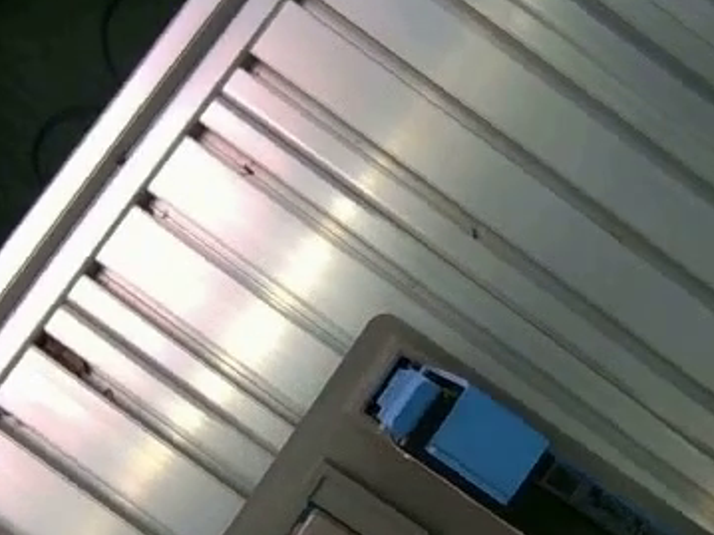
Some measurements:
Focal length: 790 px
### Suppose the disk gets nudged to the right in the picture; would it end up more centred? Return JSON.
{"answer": "no"}

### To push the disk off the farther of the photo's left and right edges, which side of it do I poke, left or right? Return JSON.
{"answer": "right"}

